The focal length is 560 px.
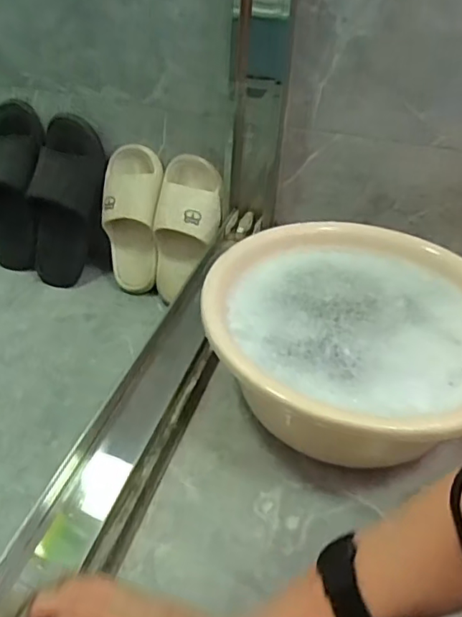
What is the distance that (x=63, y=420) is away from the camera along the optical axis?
68.7cm

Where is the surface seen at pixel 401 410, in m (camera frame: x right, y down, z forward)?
(0.140, 0.084, 0.469)

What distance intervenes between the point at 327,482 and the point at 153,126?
0.55 metres

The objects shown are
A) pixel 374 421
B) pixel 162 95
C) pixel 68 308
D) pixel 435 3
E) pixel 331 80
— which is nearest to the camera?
pixel 374 421

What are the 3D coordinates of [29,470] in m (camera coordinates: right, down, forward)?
(-0.228, 0.183, 0.625)

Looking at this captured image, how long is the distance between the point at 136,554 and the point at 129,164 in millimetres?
576

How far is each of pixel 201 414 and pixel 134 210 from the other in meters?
0.36

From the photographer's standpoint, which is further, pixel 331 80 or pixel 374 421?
pixel 331 80

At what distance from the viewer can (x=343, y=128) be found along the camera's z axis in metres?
0.73

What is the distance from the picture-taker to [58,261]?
0.89 m

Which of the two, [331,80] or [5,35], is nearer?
[331,80]

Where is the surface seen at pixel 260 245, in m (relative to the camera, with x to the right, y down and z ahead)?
(0.033, -0.073, 0.636)

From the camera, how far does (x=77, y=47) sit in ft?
2.55

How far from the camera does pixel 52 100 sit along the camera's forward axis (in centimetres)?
84.9

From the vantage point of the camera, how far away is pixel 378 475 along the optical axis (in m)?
0.53

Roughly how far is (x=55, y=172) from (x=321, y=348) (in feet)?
1.69

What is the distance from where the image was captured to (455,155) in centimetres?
71.7

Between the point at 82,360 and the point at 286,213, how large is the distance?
365 millimetres

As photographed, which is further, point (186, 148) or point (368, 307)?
point (186, 148)

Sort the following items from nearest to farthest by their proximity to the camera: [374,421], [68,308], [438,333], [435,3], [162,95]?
[374,421]
[438,333]
[435,3]
[162,95]
[68,308]

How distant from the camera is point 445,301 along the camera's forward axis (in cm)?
58.2

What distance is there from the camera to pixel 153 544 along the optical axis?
0.47 meters

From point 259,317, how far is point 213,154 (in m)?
0.34
